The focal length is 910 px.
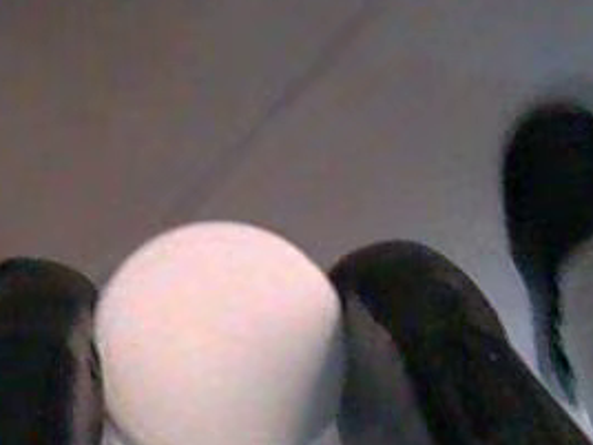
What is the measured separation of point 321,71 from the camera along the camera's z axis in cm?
62.1

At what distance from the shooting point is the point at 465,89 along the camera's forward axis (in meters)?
0.616

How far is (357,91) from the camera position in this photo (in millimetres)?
621

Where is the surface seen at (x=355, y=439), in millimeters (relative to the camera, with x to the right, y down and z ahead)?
(6, 22, 93)

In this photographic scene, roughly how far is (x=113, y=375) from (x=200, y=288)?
0.040 ft

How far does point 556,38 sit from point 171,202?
0.902 feet

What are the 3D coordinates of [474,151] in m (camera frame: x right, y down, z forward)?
(0.114, -0.046, 0.623)

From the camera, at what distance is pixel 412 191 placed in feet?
2.074

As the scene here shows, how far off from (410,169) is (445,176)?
0.023 meters

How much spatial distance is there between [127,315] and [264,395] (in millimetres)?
16

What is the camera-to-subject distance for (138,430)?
8.6cm

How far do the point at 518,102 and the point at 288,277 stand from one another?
1.794 feet

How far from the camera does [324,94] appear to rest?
624 millimetres

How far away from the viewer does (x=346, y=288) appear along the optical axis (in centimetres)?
9.6

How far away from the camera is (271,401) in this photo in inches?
3.49

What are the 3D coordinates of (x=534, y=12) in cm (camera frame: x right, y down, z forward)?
(14.6, -13.2, 60.3)

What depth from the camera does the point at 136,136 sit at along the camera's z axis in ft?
2.111
